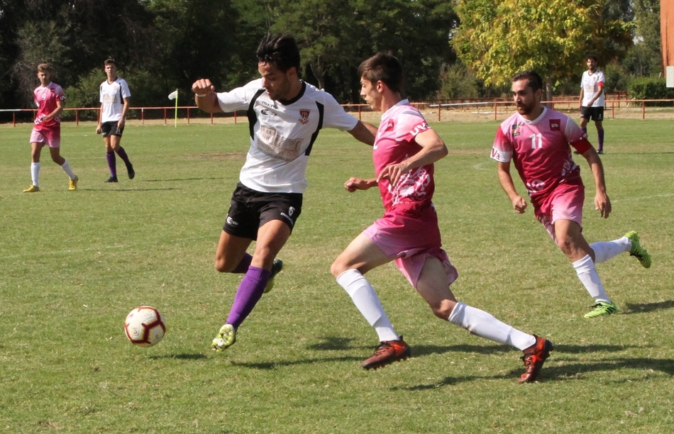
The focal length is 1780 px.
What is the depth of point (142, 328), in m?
10.35
